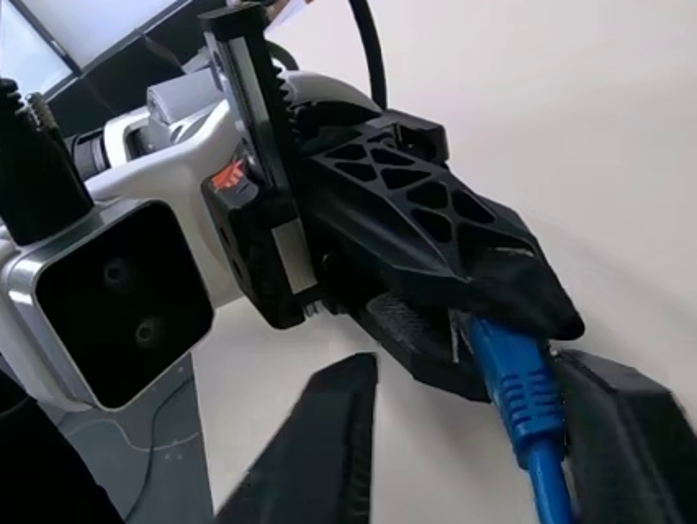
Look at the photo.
whether the spot at pixel (630, 302) is farther from the viewer than the spot at pixel (670, 464)
Write 1 for yes and 0 for no. 1
By how much does the camera's distance to the spot at pixel (136, 184) exceed its distance to the spot at pixel (578, 385)? (in metres) No need to be exact. 0.10 m
Distance from camera: which is greater, the spot at pixel (519, 379) or the spot at pixel (270, 375)? The spot at pixel (270, 375)
Need depth of the spot at pixel (539, 477) from the camera. (in metres) No need to be exact. 0.09 m
Straight-line distance, the spot at pixel (578, 385) to the spot at pixel (630, 302)? (in metres) No need to be exact. 0.16 m
